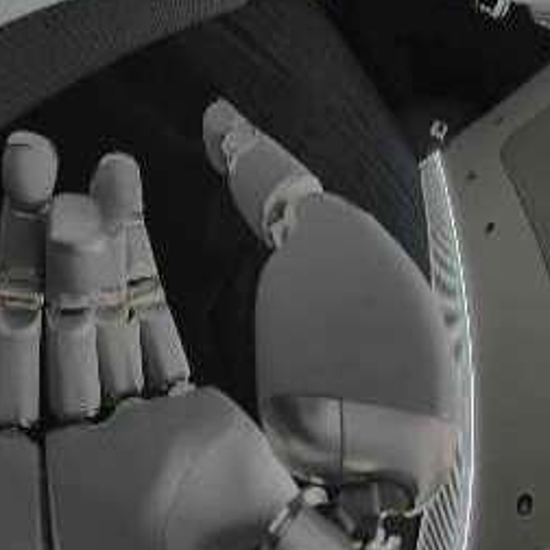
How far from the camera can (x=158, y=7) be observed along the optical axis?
0.311 m

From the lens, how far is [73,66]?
23.8cm

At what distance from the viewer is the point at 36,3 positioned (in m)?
0.127

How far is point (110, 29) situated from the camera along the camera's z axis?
0.825 ft

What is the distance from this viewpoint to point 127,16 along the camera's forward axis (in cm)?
26.4
